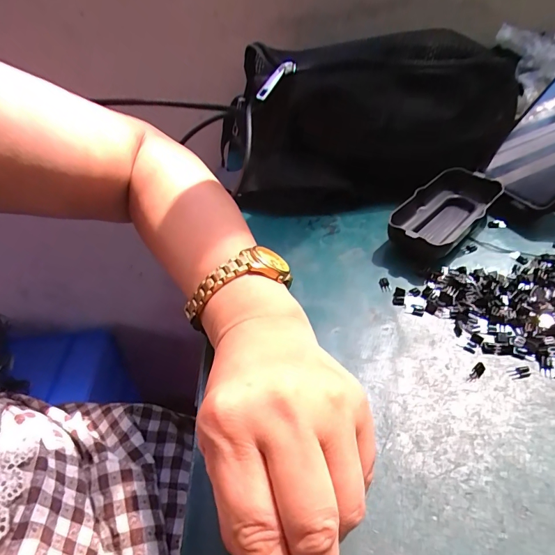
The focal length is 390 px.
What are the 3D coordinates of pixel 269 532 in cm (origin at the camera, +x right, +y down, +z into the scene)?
(-0.3, 8.8, 13.5)

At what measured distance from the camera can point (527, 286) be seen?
0.272 metres

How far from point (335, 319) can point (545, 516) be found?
0.147 metres

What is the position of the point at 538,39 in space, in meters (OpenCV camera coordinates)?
(0.258, -0.235, 0.385)

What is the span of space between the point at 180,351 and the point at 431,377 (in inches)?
24.12

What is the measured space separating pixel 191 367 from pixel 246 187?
510 mm

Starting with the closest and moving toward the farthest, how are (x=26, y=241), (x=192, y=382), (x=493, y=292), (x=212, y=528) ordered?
(x=212, y=528) < (x=493, y=292) < (x=26, y=241) < (x=192, y=382)

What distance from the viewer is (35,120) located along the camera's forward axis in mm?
246

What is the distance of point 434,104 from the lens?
12.70 inches

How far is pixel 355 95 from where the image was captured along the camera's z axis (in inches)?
12.89

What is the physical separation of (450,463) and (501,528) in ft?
0.105

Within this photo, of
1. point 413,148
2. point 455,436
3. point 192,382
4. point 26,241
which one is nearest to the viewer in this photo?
point 455,436

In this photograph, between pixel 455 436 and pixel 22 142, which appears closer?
pixel 455 436

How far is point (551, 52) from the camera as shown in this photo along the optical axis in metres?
0.381

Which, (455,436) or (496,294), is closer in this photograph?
(455,436)

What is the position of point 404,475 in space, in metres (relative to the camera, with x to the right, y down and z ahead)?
(0.063, 0.099, 0.195)

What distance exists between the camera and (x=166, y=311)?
0.717m

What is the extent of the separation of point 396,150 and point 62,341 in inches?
26.98

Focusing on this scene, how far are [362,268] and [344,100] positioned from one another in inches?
5.68

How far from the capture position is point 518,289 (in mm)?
269

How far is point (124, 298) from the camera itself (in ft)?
2.350

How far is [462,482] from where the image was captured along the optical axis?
0.191 meters

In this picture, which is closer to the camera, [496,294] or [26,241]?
[496,294]
